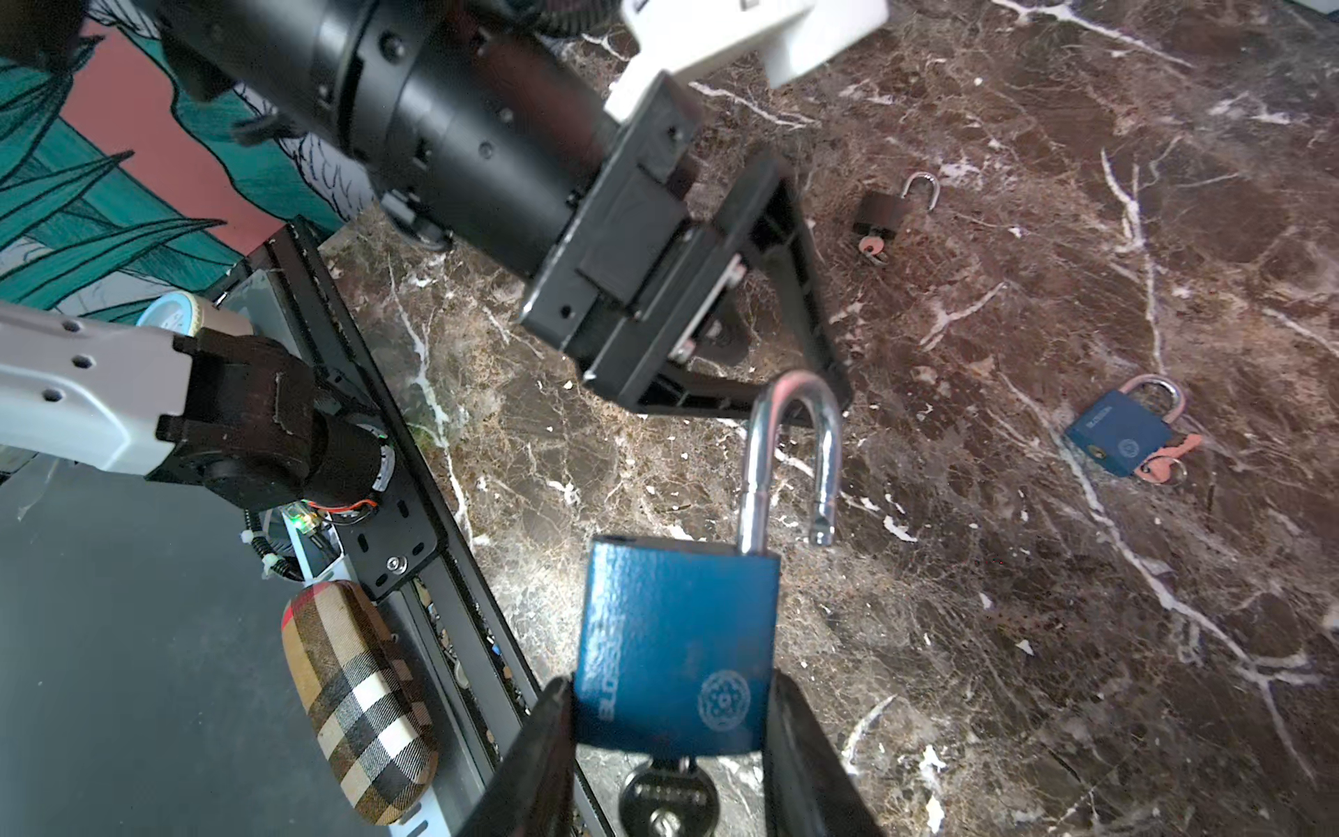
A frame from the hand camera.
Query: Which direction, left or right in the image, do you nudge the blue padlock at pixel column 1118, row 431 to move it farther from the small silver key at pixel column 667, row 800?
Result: Right.
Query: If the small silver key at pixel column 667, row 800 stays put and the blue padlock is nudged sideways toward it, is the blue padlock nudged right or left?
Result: Left.
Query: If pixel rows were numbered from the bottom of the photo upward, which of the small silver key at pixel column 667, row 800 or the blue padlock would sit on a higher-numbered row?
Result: The blue padlock.
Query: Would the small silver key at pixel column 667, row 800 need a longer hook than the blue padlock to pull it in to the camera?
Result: No.
